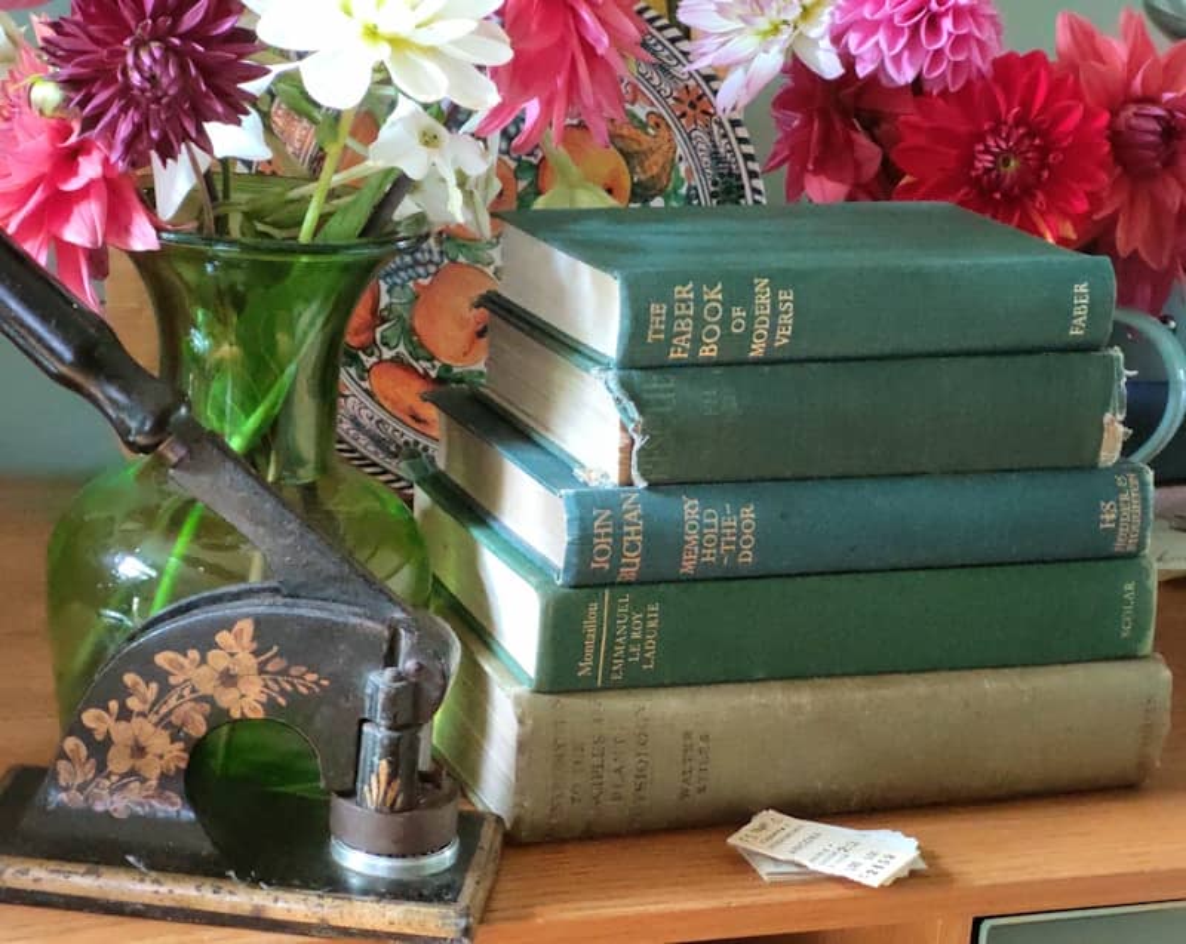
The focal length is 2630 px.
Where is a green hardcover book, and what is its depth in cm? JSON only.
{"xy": [777, 612], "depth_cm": 101.8}
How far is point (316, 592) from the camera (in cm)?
94.4
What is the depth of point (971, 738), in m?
1.047
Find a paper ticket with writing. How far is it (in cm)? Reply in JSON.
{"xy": [829, 848], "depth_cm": 99.2}
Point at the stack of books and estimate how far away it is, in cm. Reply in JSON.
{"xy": [790, 523], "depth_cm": 100.9}
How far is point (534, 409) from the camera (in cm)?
105.2
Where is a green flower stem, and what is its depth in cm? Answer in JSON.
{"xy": [237, 448], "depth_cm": 100.7}
